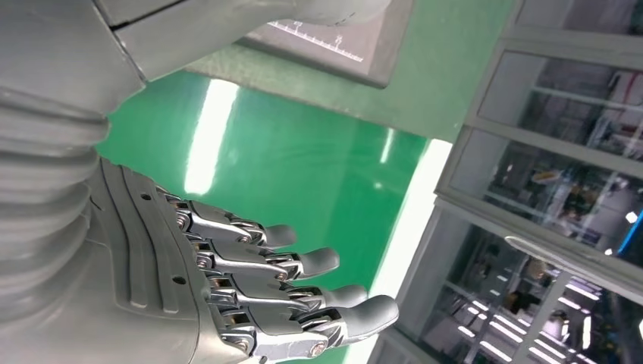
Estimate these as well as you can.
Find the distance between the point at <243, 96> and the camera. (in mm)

Estimated at 307 millimetres.

